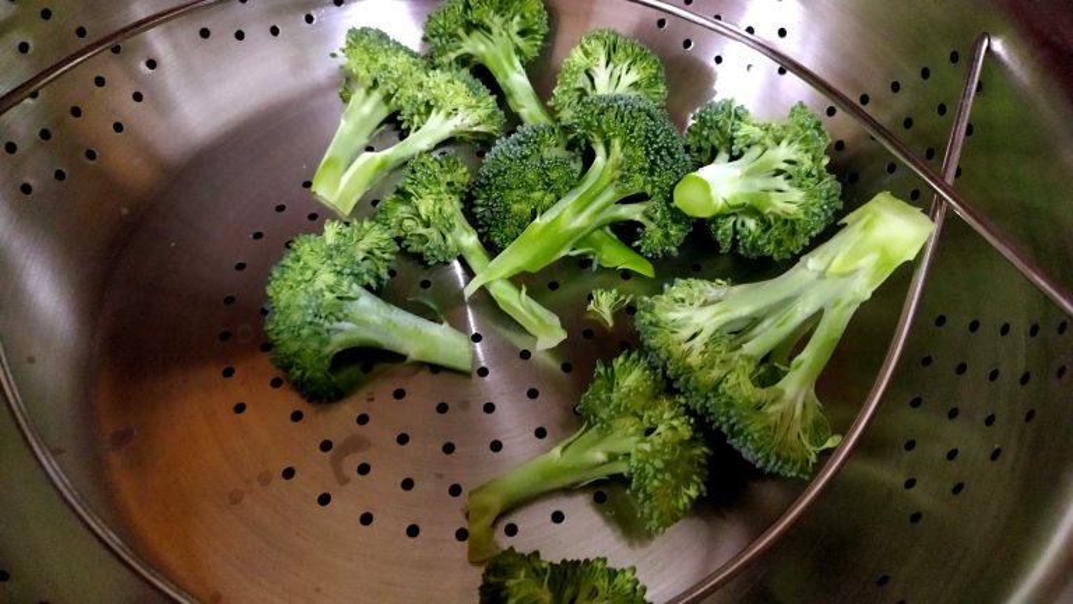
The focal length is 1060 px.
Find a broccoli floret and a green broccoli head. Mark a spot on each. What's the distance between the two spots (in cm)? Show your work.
Broccoli floret: pixel (773, 332), depth ~ 33.8 cm
Green broccoli head: pixel (608, 452), depth ~ 32.7 cm
Gap in the image plane ~ 6.5 cm
Depth gap = 33.8 - 32.7 = 1.1 cm
Straight-line distance = sqrt(gap in the image plane**2 + depth gap**2) = sqrt(6.5**2 + 1.1**2) = 6.6 cm
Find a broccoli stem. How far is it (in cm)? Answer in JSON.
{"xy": [544, 480], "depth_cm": 33.4}
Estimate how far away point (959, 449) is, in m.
0.346
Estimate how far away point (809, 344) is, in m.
0.337
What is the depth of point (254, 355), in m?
0.363
